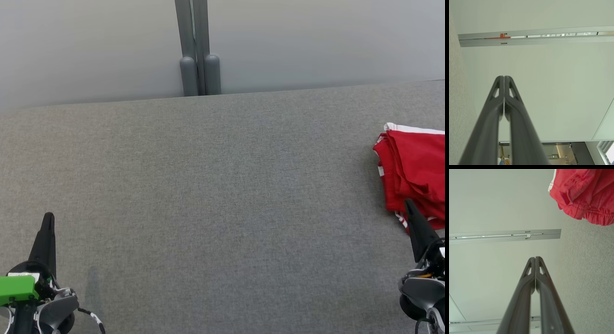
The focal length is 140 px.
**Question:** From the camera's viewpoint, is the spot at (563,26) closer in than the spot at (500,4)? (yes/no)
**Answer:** no

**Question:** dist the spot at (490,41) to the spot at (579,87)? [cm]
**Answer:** about 64.4 cm

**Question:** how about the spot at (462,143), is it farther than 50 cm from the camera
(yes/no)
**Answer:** no

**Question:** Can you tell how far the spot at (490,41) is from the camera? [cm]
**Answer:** about 69.5 cm

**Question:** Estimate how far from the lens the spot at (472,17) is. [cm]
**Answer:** about 60.3 cm

